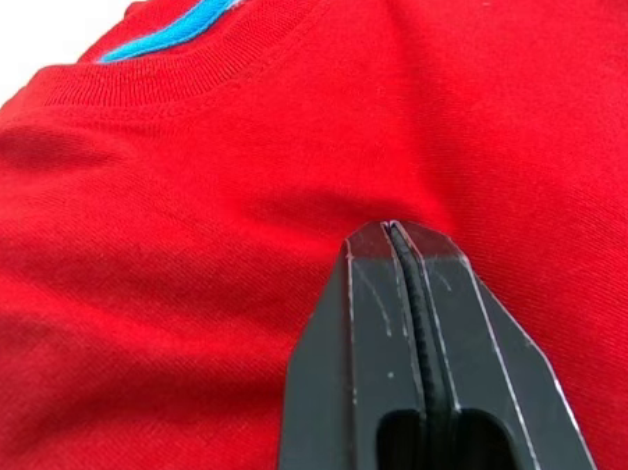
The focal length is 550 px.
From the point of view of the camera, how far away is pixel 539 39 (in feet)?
0.378

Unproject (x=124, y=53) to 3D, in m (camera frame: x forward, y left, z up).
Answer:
(0.134, 0.047, 0.045)

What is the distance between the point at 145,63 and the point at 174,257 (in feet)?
0.197

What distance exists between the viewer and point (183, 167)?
10.9cm

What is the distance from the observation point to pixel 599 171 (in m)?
0.093

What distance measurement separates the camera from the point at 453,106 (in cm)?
10.6

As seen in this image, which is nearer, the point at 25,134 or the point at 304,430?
the point at 304,430

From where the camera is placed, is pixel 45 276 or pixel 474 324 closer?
pixel 474 324

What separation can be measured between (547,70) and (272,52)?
0.204 ft

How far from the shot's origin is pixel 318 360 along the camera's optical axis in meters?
0.063

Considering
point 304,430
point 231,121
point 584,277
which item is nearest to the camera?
point 304,430

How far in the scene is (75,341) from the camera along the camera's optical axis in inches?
3.29

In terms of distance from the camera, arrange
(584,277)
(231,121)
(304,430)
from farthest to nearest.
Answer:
1. (231,121)
2. (584,277)
3. (304,430)

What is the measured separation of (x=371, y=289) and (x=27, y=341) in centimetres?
5.3

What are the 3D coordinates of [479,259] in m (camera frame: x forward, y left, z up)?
(0.090, -0.027, -0.004)

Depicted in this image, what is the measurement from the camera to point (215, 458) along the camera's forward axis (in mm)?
79

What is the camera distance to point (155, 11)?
14.9 cm

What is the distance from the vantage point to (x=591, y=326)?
80mm

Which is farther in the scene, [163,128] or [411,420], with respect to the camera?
[163,128]

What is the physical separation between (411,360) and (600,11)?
4.07 inches

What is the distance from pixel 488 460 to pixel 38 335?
0.065 meters

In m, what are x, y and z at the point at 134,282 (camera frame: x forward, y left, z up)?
(0.090, 0.029, -0.008)
